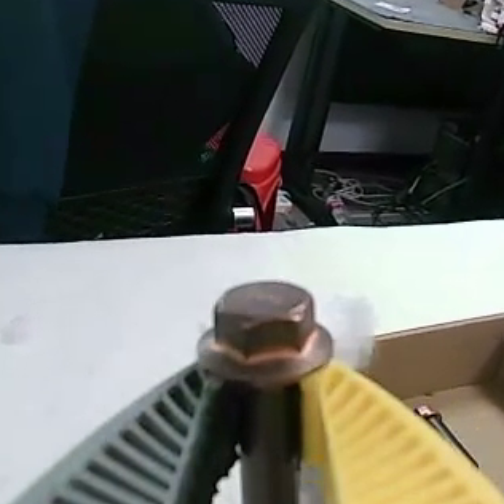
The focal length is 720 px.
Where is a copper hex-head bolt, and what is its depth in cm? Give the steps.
Pixel: (263, 340)
Edge pixels: (265, 283), (265, 386)
Size in the image = 386 − 283 = 103 px
True size ≈ 1.6 cm
Distance = focal length × true size ÷ size in the image = 720 × 1.6 ÷ 103 = 11.2 cm
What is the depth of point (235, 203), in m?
0.976
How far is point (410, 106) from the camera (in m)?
2.855
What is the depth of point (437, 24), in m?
2.370
